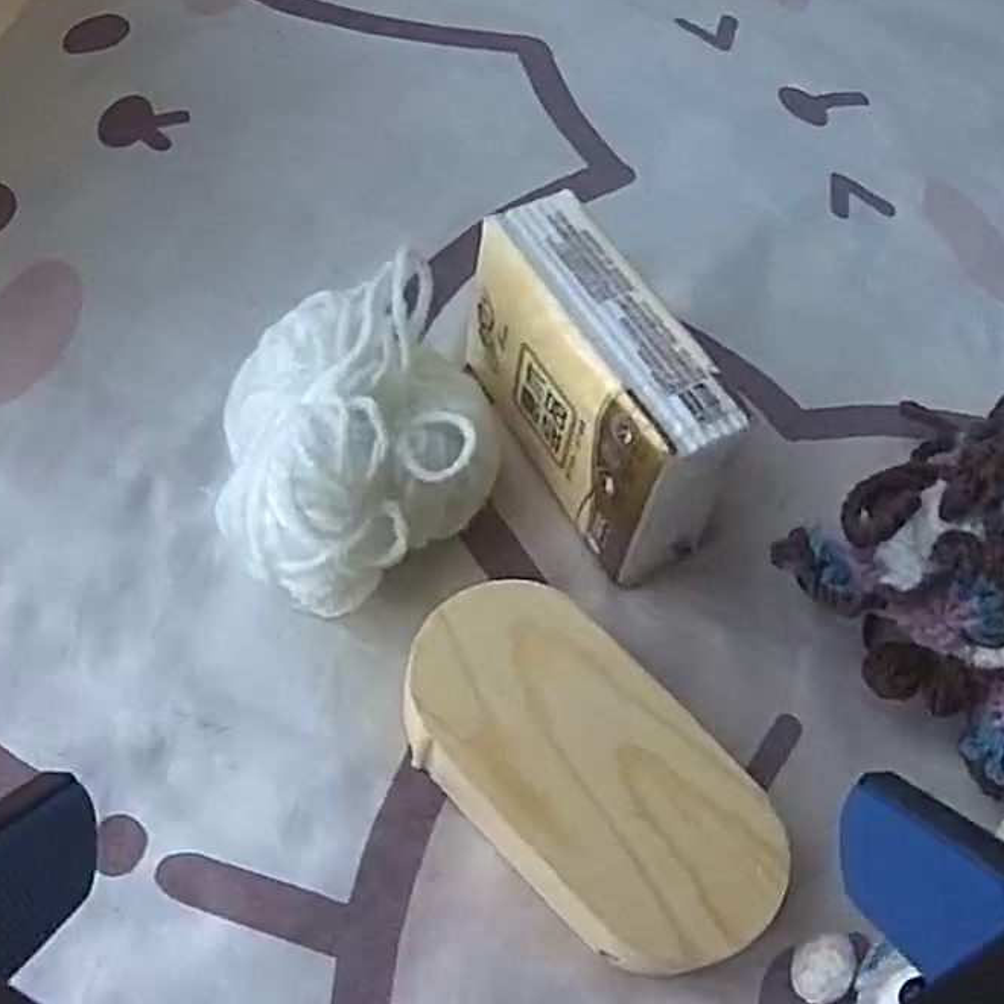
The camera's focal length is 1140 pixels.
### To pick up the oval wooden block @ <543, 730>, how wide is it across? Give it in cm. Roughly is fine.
5 cm

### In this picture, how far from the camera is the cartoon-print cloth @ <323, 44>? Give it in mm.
349 mm

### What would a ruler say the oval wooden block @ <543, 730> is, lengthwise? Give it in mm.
91 mm

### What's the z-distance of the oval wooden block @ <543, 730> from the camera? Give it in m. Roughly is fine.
0.22 m

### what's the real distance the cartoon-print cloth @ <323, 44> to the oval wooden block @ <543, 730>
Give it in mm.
244 mm

